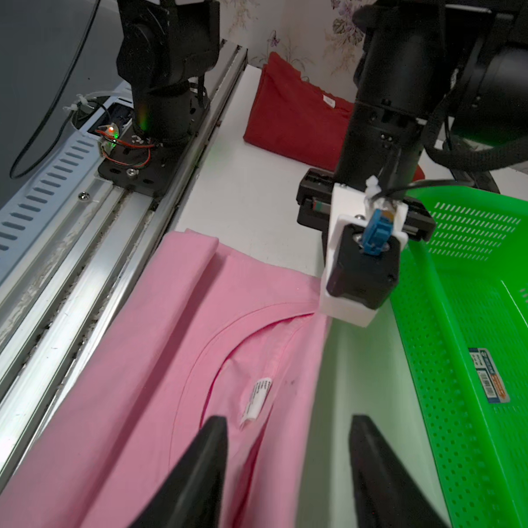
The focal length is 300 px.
### Align with the small white neck label: left or right?
Left

### How far is the small white neck label beyond where the jaws currently end, along the gripper axis in cm?
Approx. 9.8 cm

